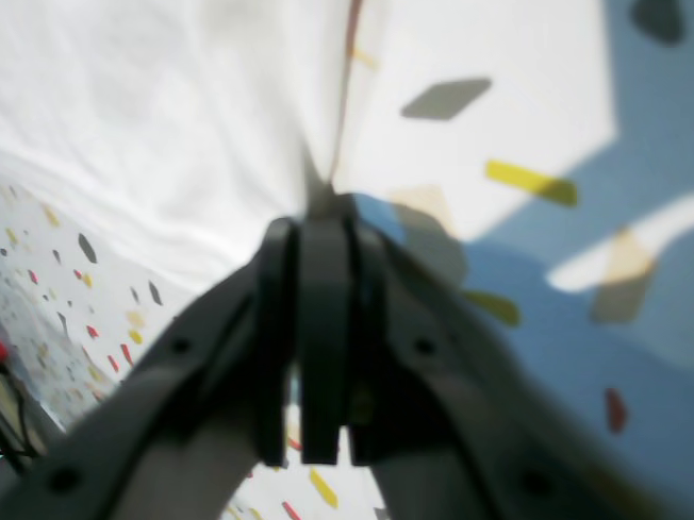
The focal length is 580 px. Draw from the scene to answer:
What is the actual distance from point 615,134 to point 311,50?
0.185ft

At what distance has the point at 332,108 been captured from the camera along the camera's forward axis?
115mm

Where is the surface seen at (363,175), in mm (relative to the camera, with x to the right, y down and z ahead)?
(3, -16, 114)

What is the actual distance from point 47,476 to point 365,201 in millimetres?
73

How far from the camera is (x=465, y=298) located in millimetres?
110

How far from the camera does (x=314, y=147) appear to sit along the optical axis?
0.393ft

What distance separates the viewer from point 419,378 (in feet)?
0.263

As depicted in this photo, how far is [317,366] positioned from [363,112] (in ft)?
0.159

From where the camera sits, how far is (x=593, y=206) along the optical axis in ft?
0.292

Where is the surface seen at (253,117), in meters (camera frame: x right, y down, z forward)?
(-0.020, -0.030, 0.125)

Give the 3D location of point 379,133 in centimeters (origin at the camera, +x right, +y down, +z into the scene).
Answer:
(0.6, -2.3, 10.9)

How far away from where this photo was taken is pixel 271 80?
12.2cm

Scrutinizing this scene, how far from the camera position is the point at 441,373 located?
3.19 inches

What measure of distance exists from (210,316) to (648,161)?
0.068m

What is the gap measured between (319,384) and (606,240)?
0.049 metres

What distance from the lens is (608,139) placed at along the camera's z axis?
8.3cm

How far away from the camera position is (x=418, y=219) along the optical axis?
0.110 m

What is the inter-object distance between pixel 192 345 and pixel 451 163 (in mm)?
53
